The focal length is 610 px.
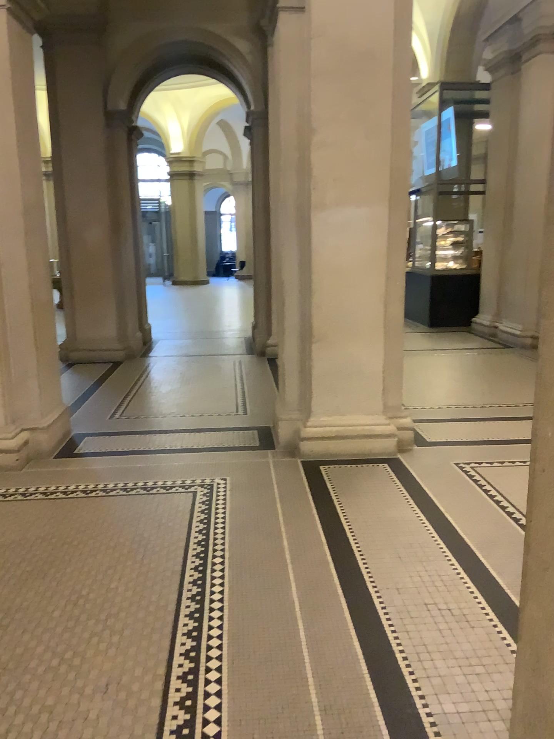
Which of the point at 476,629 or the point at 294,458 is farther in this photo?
the point at 294,458

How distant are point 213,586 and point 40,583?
2.58ft

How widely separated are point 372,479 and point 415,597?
1.36 metres

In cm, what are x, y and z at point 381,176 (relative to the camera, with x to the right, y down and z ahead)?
(71, -124, 412)

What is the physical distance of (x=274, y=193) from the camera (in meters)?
4.43

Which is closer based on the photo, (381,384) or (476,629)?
(476,629)

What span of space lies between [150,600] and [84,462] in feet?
6.24

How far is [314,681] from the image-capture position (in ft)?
6.99

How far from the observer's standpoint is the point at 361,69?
3.98m

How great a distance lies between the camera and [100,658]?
2262 millimetres

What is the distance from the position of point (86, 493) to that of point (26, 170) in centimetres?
225

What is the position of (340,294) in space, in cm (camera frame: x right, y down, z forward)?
(45, -46, 426)

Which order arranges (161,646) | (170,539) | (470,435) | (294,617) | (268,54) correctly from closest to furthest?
(161,646) < (294,617) < (170,539) < (268,54) < (470,435)

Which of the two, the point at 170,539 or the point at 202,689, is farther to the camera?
the point at 170,539

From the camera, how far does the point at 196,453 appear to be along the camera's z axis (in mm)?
4445

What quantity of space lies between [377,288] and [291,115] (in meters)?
1.32

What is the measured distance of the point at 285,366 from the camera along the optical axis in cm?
468

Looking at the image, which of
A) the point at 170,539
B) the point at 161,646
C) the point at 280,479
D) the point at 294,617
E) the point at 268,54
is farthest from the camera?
the point at 268,54

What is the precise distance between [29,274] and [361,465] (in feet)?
8.81

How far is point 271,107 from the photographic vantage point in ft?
14.1

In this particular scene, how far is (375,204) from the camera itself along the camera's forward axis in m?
4.14

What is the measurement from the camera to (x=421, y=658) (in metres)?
2.25

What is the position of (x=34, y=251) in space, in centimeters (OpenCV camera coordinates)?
(-172, -79, 437)
